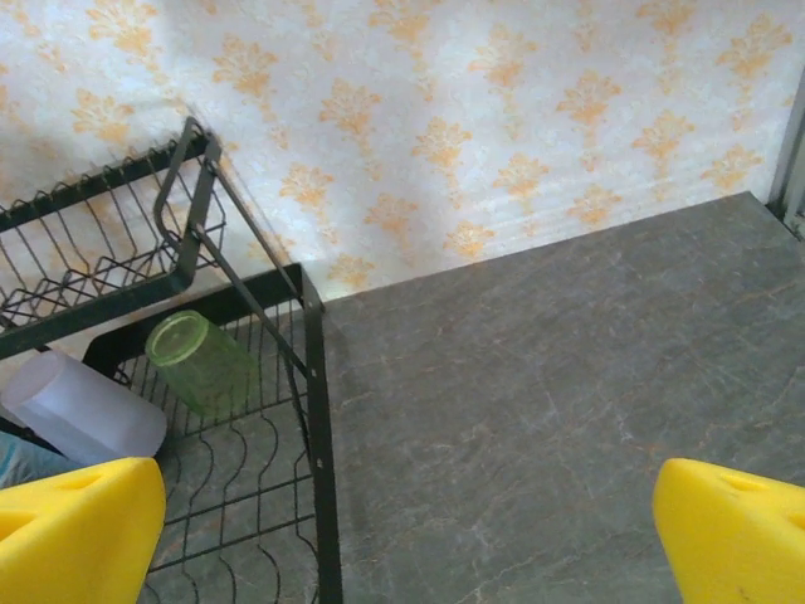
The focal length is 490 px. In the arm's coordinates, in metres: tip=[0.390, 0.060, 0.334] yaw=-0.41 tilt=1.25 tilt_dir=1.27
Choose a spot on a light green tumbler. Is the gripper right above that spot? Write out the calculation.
Light green tumbler: pixel (208, 370)
Spot straight below the gripper: below the image
Gap right in the image ≈ -0.281 m
Gap up in the image ≈ 0.248 m
Image right, in the arm's axes = (cos(yaw), sin(yaw)) = (cos(-0.41), sin(-0.41)) = (0.917, -0.399)
Image up, in the arm's axes = (-sin(yaw), cos(yaw)) = (0.399, 0.917)
Move = gap right · image right + gap up · image up = -0.281 · (0.917, -0.399) + 0.248 · (0.399, 0.917) = (-0.159, 0.340) m
Goal = tip + move = (0.390, 0.060) + (-0.159, 0.340) = (0.231, 0.400) m
Distance to move = √((-0.159)² + 0.340²) = 0.375 m
Lined up (within 0.02 m)? 0.375 ≥ 0.02, so no
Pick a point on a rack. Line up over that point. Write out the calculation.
Rack: pixel (249, 535)
Spot straight below the gripper: below the image
Gap right in the image ≈ -0.237 m
Gap up in the image ≈ 0.109 m
Image right, in the arm's axes = (cos(yaw), sin(yaw)) = (cos(-0.41), sin(-0.41)) = (0.917, -0.399)
Image up, in the arm's axes = (-sin(yaw), cos(yaw)) = (0.399, 0.917)
Move = gap right · image right + gap up · image up = -0.237 · (0.917, -0.399) + 0.109 · (0.399, 0.917) = (-0.174, 0.195) m
Goal = tip + move = (0.390, 0.060) + (-0.174, 0.195) = (0.216, 0.255) m
Distance to move = √((-0.174)² + 0.195²) = 0.261 m
Lined up before the move (within 0.02 m)? 0.261 ≥ 0.02, so no
